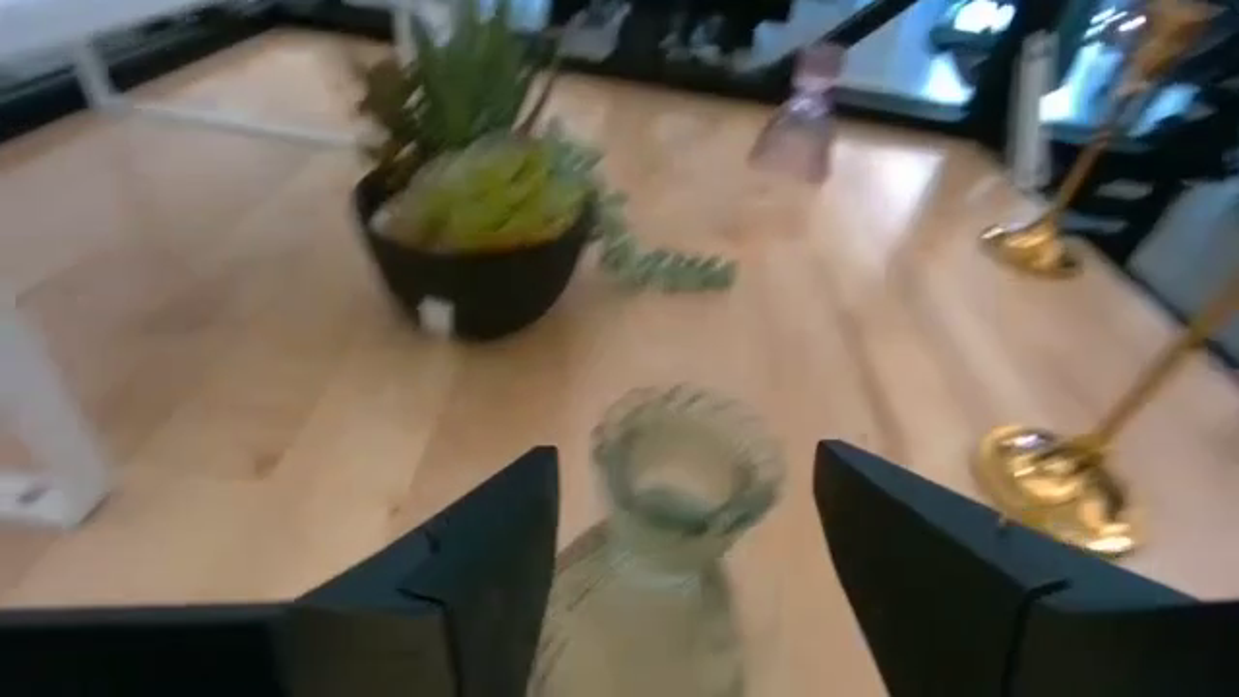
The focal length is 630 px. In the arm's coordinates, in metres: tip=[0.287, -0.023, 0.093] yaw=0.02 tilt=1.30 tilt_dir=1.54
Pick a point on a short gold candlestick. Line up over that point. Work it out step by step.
Short gold candlestick: pixel (1052, 484)
Where the gripper would land: (655, 549)
Error right in the picture ≈ 0.178 m
Error up in the picture ≈ 0.093 m
Picture right, in the arm's axes = (cos(yaw), sin(yaw)) = (cos(0.02), sin(0.02)) = (1.000, 0.020)
Picture up, in the arm's axes = (-sin(yaw), cos(yaw)) = (-0.020, 1.000)
Move = error right · picture right + error up · picture up = 0.178 · (1.000, 0.020) + 0.093 · (-0.020, 1.000) = (0.176, 0.097) m
Target = tip + move = (0.287, -0.023) + (0.176, 0.097) = (0.463, 0.074) m
Distance to move = √(0.176² + 0.097²) = 0.201 m
Lined up before moving (within 0.02 m)? 0.201 ≥ 0.02, so no
